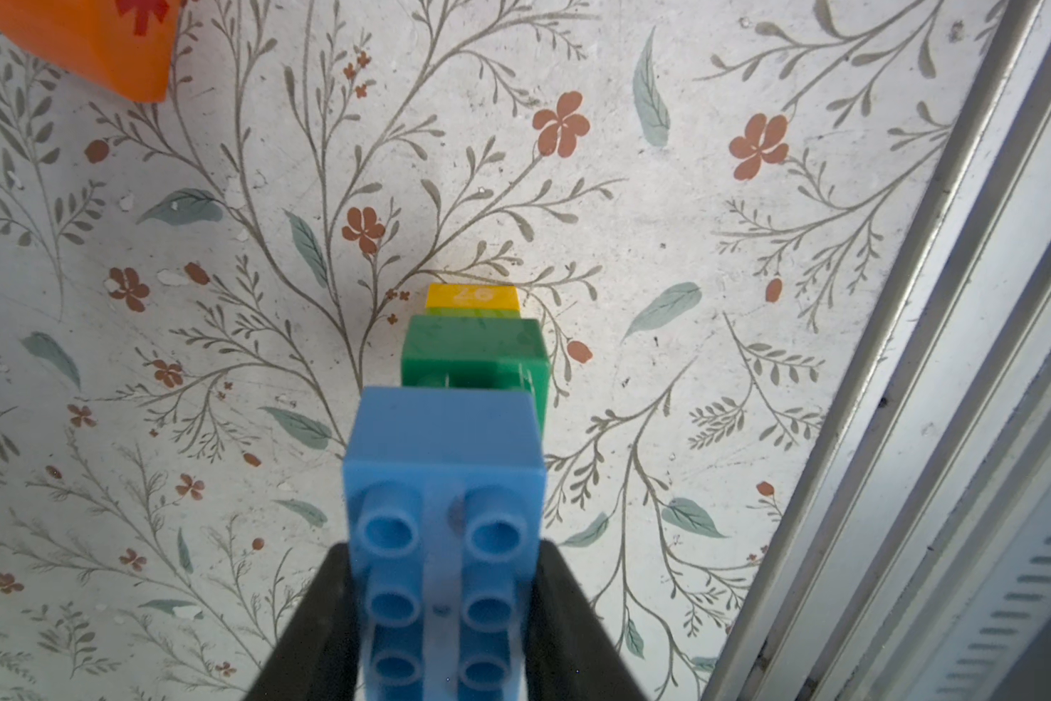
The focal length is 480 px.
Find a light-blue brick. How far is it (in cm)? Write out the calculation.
Position in the image: (446, 453)
Endpoints: (350, 557), (537, 557)
Span in the image = 537 − 350 = 187 px
True span ≈ 3.1 cm
Depth = focal length × true span / span in the image = 480 × 3.1 / 187 = 8.0 cm
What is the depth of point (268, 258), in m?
0.170
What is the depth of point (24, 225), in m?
0.170
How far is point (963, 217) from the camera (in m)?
0.152
